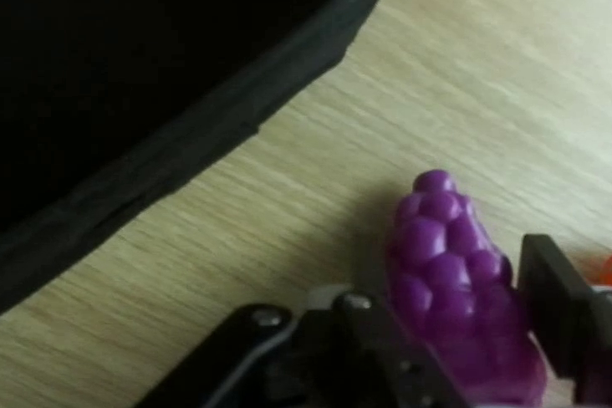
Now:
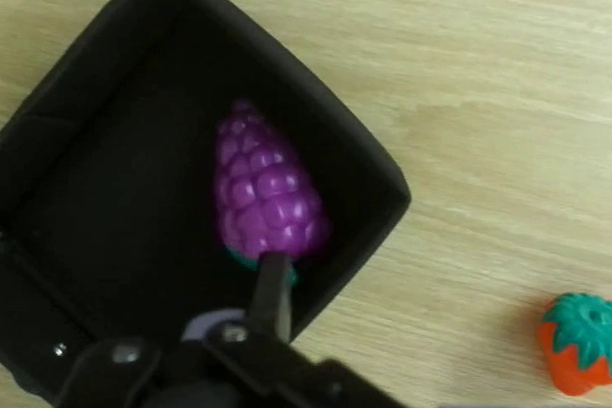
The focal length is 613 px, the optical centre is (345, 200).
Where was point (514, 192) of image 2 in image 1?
[581, 84]
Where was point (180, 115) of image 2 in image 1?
out of view
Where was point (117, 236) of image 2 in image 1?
out of view
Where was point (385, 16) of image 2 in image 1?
out of view
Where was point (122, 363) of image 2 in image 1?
on the gripper
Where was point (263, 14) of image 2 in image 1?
out of view
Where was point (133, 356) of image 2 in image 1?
on the gripper
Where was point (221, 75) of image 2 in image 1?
out of view
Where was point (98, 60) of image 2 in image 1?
out of view
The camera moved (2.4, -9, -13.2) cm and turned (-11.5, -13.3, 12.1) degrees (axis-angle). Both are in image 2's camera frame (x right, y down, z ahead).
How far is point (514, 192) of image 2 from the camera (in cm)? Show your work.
Same point in image 1: (581, 84)
Lens distortion: small
Without the rotation = (581, 84) rotated by (11.5, 13.3, -12.1) degrees = (738, -151)
Shift in y = -151 − 192 = -343 px
Pixels from centre = -151 − 200 = -351 px
Depth = (focal length × move down − pixels from centre × move ahead) / shift = (613 × (-9) − (-351) × (-13.2)) / (-343) = (-5517 − 4633.2) / (-343) = -10150.2 / (-343) = 29.6 cm
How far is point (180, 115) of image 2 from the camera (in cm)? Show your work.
Same point in image 1: out of view, so can't triangulate
Estimated depth ≈ 29.3 cm
